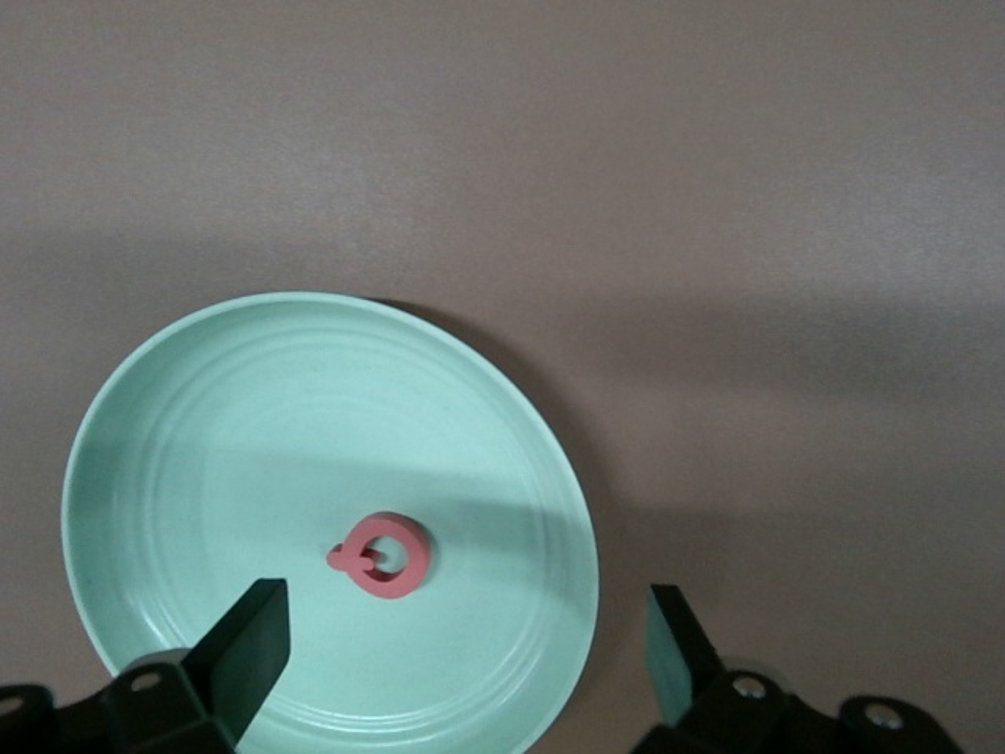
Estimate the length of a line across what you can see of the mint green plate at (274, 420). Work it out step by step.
True span: about 19.4 cm
Edges: (63, 523), (589, 523)
Span in the image = 589 - 63 = 526 px
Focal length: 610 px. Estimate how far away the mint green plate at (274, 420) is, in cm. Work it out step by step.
Depth = focal length * true span / span in the image = 610 * 19.4 / 526 = 22.5 cm
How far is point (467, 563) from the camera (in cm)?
23.4
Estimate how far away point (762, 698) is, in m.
0.101
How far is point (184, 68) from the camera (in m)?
0.216
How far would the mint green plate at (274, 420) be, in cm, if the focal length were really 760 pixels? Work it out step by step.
Depth = focal length * true span / span in the image = 760 * 19.4 / 526 = 28.0 cm
